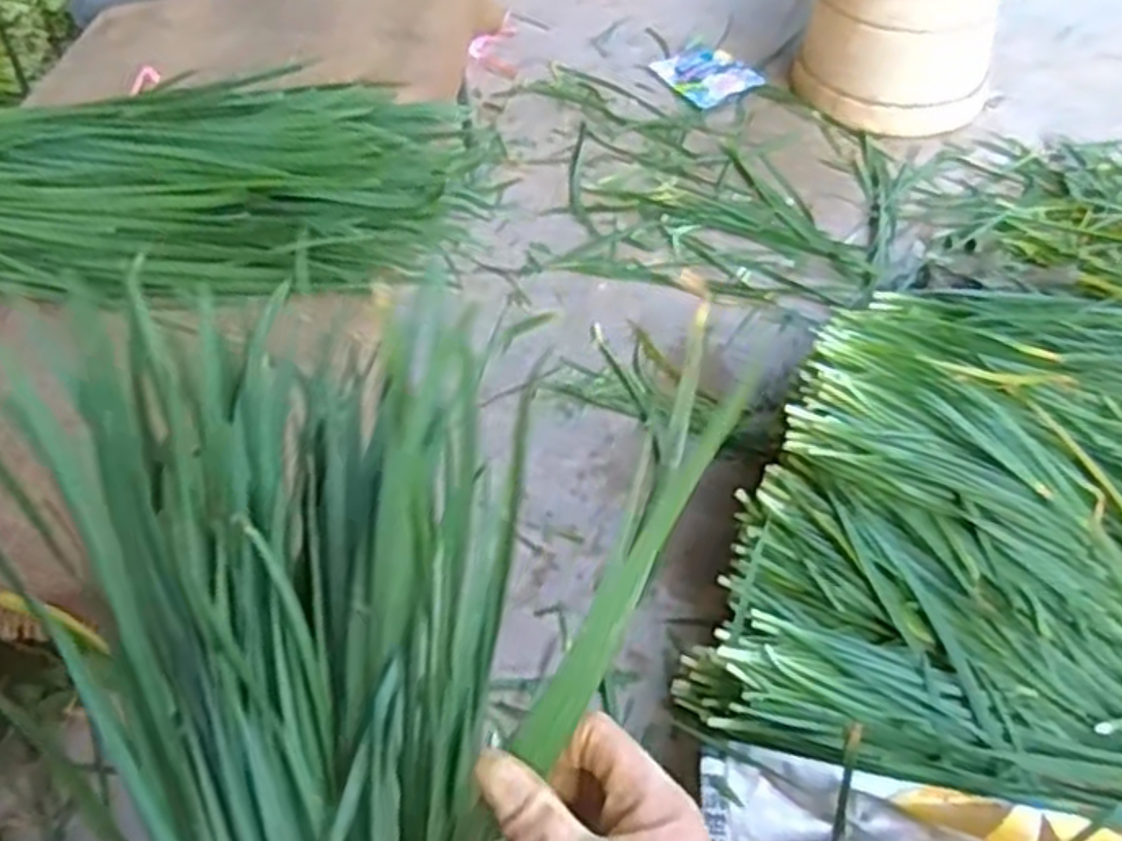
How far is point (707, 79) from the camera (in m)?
1.649
